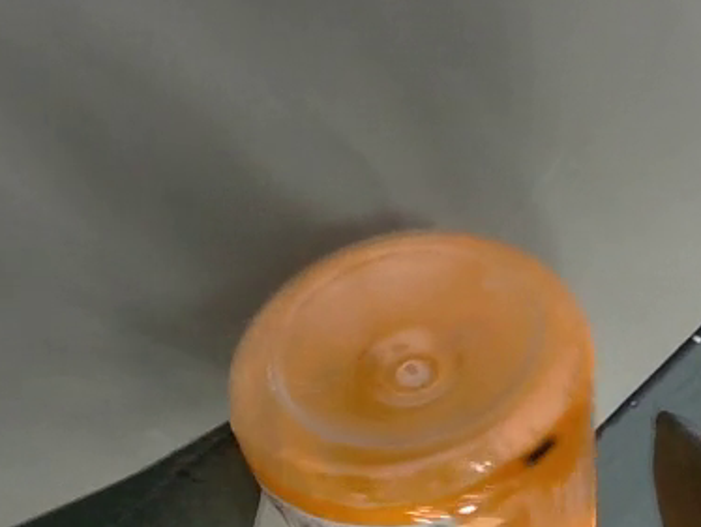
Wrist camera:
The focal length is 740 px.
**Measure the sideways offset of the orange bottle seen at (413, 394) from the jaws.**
0.3 in to the left

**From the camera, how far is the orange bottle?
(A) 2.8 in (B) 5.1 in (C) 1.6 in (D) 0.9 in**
B

